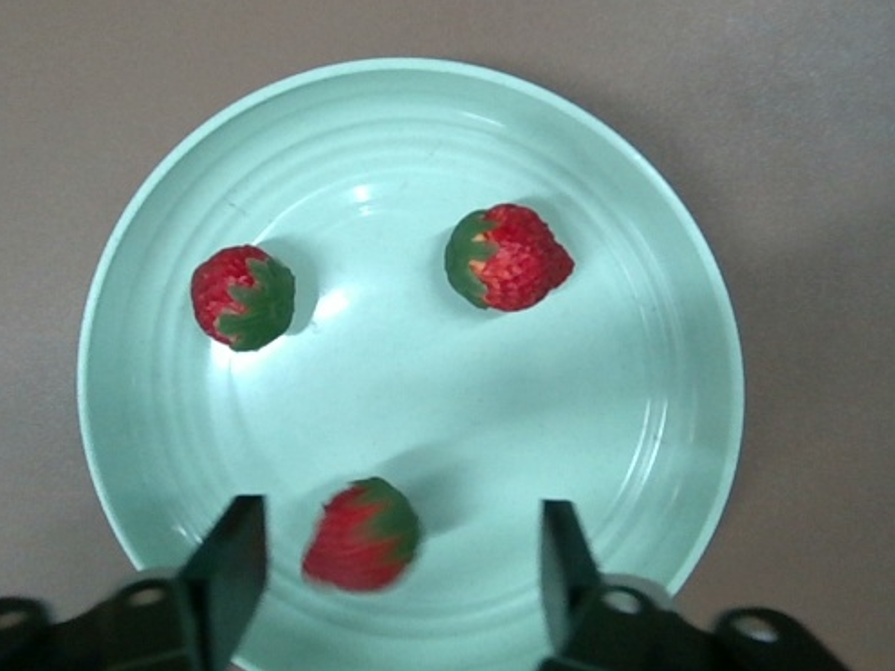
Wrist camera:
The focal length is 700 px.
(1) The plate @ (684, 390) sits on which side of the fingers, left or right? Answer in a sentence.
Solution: With respect to the fingers, the plate @ (684, 390) is located on the right.
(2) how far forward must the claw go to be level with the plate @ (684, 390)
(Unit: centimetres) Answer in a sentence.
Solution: The fingertips would draw even with the plate @ (684, 390) after a forward move of 4.8 centimeters.
